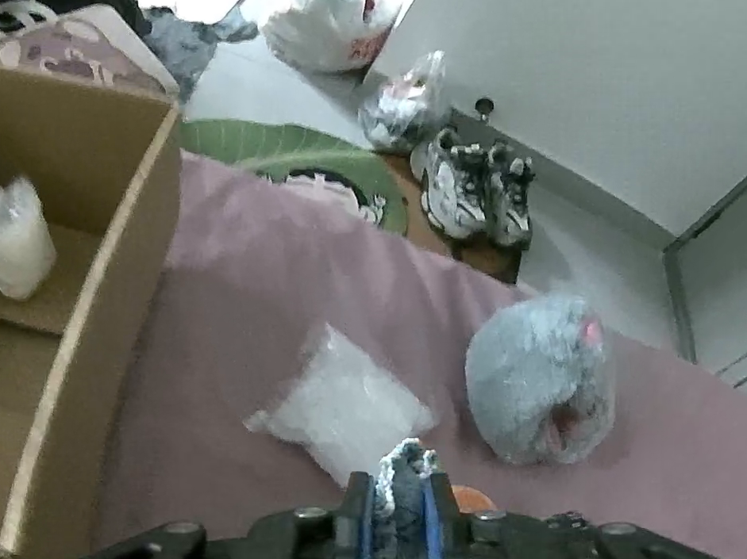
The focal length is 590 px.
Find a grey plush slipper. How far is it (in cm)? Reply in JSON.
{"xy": [538, 389], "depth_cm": 28.3}
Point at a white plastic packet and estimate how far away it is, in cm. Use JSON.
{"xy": [343, 413], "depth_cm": 27.6}
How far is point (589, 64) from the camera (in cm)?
110.3
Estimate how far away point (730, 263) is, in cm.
122.8
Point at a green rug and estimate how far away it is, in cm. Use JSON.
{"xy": [295, 151], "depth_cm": 102.9}
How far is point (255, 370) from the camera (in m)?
0.280
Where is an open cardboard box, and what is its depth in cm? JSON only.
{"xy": [121, 231], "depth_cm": 17.5}
